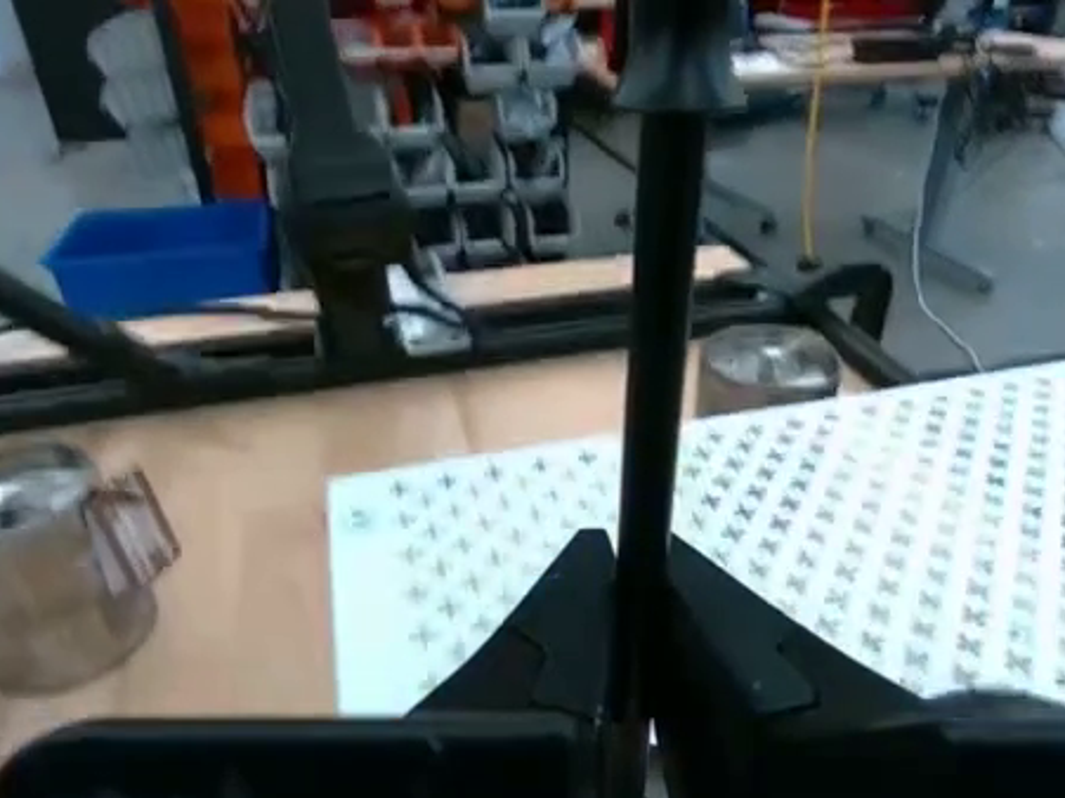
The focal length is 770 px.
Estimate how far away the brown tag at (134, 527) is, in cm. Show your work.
Actual size ≈ 3.4 cm
Endpoints: (92, 549), (162, 514)
Size in pixels = sqrt((162 - 92)^2 + (549 - 514)^2) = 78 px
Distance from the camera = focal length * actual size / size in pixels = 770 * 3.4 / 78 = 33.6 cm
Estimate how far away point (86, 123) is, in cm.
365.0
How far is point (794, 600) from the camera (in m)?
0.214
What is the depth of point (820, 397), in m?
0.414
